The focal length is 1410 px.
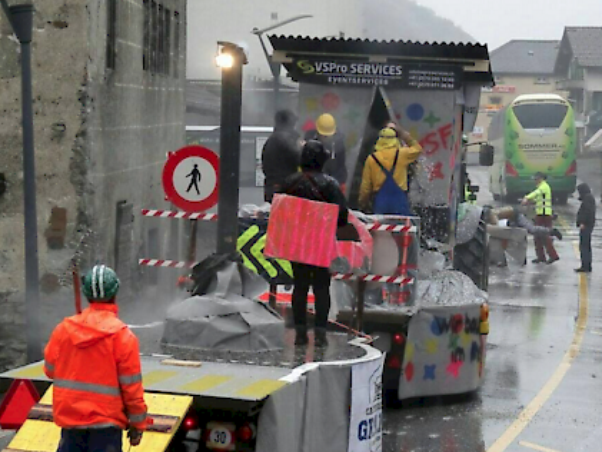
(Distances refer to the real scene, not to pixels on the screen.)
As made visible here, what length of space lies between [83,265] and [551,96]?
37613 mm

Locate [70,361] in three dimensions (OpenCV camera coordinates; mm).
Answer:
(-1231, 723, 7543)

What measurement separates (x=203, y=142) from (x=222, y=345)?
25968 millimetres

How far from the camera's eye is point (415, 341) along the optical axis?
13088 millimetres

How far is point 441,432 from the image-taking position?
12307mm

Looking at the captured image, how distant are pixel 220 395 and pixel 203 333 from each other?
66.9 inches

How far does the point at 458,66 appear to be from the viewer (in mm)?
17361

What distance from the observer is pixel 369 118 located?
17.4 meters

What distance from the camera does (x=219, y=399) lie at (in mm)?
8553

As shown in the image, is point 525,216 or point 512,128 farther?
point 512,128

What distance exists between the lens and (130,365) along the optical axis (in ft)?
24.8

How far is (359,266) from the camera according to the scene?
497 inches

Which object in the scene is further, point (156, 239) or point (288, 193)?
point (156, 239)

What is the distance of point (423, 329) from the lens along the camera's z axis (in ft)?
42.9

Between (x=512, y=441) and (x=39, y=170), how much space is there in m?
7.22

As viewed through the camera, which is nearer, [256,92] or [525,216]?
[525,216]

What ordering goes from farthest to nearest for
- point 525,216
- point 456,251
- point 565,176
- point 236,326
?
point 565,176 → point 525,216 → point 456,251 → point 236,326

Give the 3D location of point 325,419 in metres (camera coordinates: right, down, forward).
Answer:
(0.17, 1.32, 9.63)

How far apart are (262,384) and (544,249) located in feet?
69.3

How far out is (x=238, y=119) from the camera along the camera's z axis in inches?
477

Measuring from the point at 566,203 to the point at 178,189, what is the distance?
38.0 meters

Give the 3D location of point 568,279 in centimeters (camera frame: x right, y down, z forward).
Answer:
(499, 100, 2629)

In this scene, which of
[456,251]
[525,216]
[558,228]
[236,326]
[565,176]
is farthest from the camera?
[565,176]
